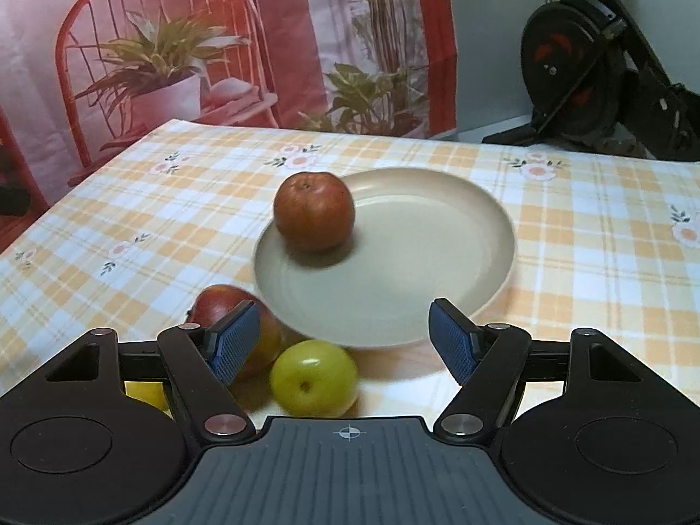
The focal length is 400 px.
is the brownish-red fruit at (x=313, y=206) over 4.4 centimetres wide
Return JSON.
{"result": true}

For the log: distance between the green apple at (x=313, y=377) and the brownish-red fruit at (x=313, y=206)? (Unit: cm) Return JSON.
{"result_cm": 13.6}

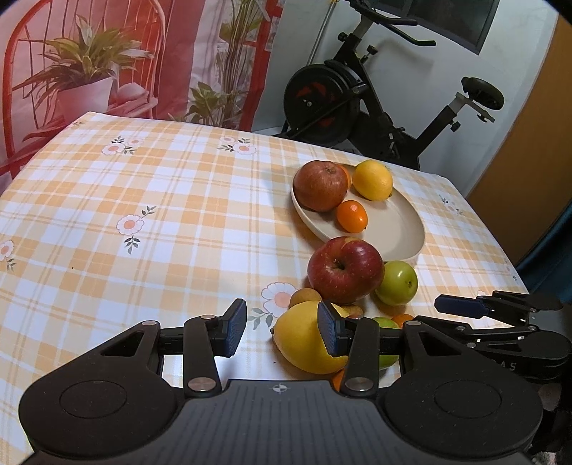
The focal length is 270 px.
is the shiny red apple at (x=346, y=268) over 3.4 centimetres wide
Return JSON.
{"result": true}

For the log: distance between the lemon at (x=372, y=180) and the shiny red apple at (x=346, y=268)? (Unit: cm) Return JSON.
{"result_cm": 19.4}

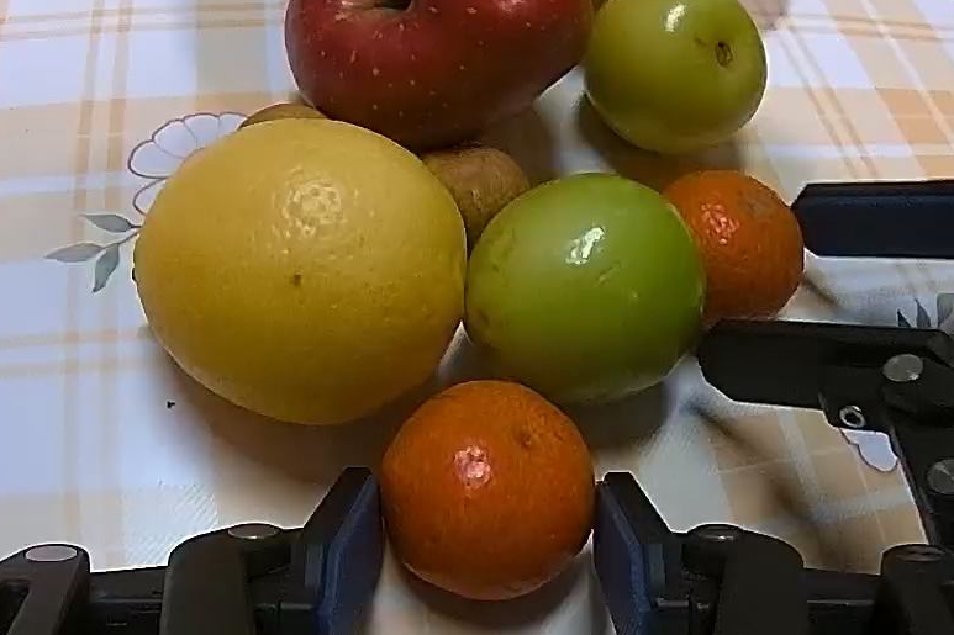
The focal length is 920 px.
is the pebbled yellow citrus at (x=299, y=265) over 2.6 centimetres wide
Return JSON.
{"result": true}

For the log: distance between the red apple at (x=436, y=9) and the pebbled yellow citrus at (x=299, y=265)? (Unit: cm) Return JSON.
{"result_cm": 7.0}

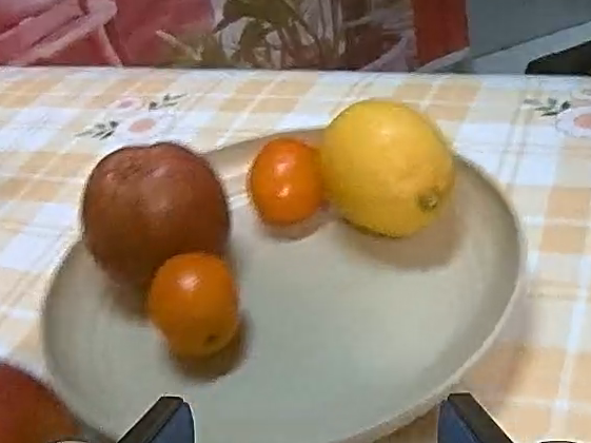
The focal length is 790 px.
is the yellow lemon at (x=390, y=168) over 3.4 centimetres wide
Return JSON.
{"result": true}

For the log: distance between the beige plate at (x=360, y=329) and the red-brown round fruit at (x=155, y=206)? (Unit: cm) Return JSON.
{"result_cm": 9.5}

